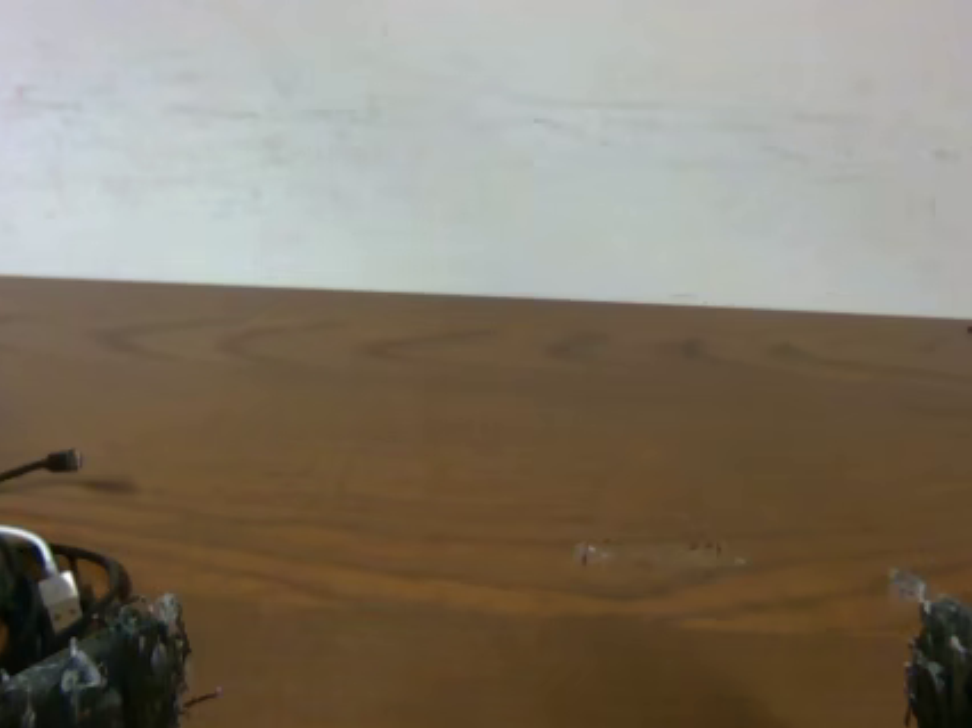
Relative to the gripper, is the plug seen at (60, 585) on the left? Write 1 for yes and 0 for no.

1

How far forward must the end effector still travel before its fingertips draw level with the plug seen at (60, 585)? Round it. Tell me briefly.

18 cm more.

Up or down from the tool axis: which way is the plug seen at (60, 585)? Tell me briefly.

Move down.

